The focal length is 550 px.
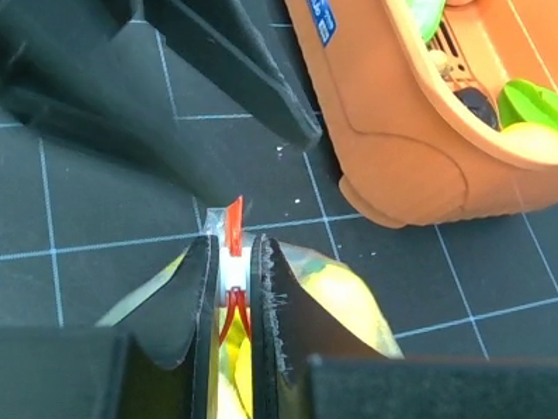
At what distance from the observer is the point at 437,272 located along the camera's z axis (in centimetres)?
48.3

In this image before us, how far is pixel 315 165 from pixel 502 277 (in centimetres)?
19.6

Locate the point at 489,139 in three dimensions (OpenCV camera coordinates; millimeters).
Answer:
(122, -41, 325)

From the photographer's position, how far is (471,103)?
475 mm

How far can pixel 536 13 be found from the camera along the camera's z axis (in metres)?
0.557

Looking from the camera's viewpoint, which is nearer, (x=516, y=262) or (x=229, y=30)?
(x=229, y=30)

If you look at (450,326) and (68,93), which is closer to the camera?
(68,93)

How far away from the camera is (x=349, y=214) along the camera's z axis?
47.5 cm

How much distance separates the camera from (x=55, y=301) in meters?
0.361

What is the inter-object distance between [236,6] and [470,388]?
0.457ft

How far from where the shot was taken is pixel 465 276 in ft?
1.612

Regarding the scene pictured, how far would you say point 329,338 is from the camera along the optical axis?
0.277 feet

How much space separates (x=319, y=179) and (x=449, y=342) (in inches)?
6.68

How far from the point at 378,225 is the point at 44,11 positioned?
393 mm

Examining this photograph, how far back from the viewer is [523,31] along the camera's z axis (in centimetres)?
57.0

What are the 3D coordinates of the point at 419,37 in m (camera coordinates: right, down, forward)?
(0.087, -0.107, 0.342)

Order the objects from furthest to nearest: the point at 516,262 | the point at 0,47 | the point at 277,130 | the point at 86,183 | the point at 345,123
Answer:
1. the point at 516,262
2. the point at 345,123
3. the point at 86,183
4. the point at 277,130
5. the point at 0,47
